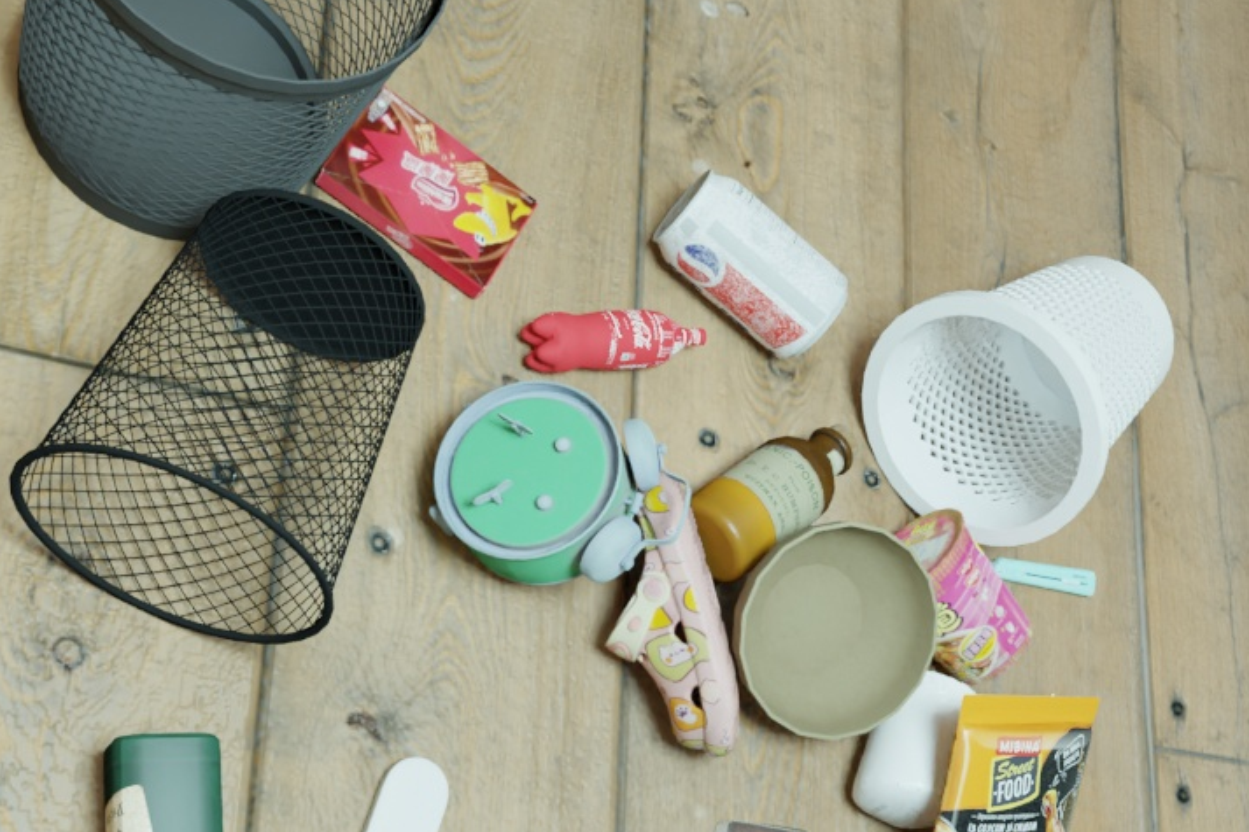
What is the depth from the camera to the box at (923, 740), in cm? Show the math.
Edge pixels: (940, 671), (883, 822)
Actual span across the line of sight ~ 11.8 cm
Span in the image = sqrt((940 - 883)**2 + (822 - 671)**2) = 161 px
Focal length ~ 1610 px
Distance = focal length * actual span / span in the image = 1610 * 11.8 / 161 = 118.0 cm
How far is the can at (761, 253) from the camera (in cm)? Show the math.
Edge pixels: (678, 200), (828, 329)
Actual span across the line of sight ~ 14.6 cm
Span in the image = sqrt((828 - 678)**2 + (329 - 200)**2) = 198 px
Distance = focal length * actual span / span in the image = 1610 * 14.6 / 198 = 118.7 cm
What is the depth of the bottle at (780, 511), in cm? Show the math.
Edge pixels: (702, 549), (846, 438)
Actual span across the line of sight ~ 13.1 cm
Span in the image = sqrt((846 - 702)**2 + (549 - 438)**2) = 182 px
Distance = focal length * actual span / span in the image = 1610 * 13.1 / 182 = 115.9 cm
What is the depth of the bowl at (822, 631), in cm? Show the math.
Edge pixels: (834, 522), (834, 740)
Actual span across the line of sight ~ 15.2 cm
Span in the image = 740 - 522 = 218 px
Distance = focal length * actual span / span in the image = 1610 * 15.2 / 218 = 112.3 cm
